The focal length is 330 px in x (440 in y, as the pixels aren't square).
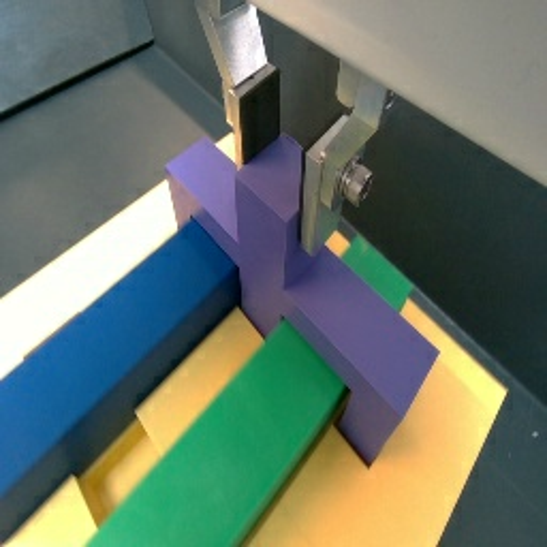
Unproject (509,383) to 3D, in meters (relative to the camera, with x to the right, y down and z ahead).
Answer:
(0.176, 0.060, 0.240)

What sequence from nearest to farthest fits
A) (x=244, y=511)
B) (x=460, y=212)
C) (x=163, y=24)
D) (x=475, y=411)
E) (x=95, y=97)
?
(x=244, y=511), (x=475, y=411), (x=460, y=212), (x=95, y=97), (x=163, y=24)

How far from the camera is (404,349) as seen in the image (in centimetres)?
14.1

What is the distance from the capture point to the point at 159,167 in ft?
1.087

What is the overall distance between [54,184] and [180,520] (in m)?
0.289

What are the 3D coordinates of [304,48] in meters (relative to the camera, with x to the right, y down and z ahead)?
(0.031, -0.143, 0.281)

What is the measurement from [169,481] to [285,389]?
0.179ft

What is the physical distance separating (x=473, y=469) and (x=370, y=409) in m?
0.124

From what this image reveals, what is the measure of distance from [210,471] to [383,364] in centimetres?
7.8

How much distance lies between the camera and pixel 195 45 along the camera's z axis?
37.3 cm

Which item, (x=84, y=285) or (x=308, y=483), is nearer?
(x=308, y=483)

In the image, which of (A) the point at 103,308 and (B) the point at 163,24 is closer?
(A) the point at 103,308

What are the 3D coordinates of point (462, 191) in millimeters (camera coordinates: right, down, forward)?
(137, -43, 232)

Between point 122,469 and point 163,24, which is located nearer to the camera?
point 122,469

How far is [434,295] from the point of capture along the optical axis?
0.872ft

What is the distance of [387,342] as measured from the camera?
0.467 ft

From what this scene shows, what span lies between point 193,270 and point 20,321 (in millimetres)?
106

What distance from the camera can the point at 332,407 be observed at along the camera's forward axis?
0.483 feet

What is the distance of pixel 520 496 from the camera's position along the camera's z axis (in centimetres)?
20.7

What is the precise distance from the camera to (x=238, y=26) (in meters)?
0.120

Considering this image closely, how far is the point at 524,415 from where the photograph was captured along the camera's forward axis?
23.0 cm

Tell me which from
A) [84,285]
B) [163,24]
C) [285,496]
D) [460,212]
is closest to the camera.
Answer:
[285,496]

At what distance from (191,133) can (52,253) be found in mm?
161
